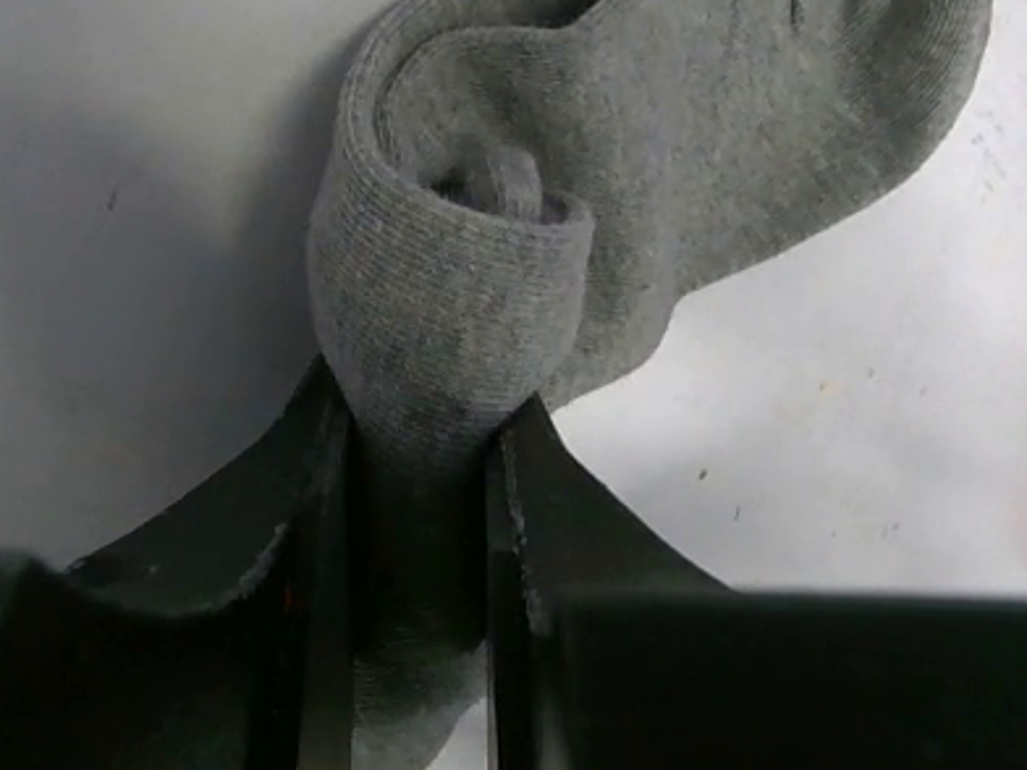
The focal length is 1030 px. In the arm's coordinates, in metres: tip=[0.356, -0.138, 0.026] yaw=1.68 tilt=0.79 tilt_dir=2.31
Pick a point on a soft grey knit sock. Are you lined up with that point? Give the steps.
Soft grey knit sock: at (716, 45)
Spot straight below the gripper: (370, 335)
Offset right in the picture ≈ 0.060 m
Offset up in the picture ≈ 0.040 m
Picture right, in the arm's axes = (cos(yaw), sin(yaw)) = (cos(1.68), sin(1.68)) = (-0.109, 0.994)
Picture up, in the arm's axes = (-sin(yaw), cos(yaw)) = (-0.994, -0.109)
Move = offset right · picture right + offset up · picture up = 0.060 · (-0.109, 0.994) + 0.040 · (-0.994, -0.109) = (-0.046, 0.055) m
Goal = tip + move = (0.356, -0.138) + (-0.046, 0.055) = (0.310, -0.083) m
Distance to move = √((-0.046)² + 0.055²) = 0.072 m
Lined up (within 0.02 m)? 0.072 ≥ 0.02, so no
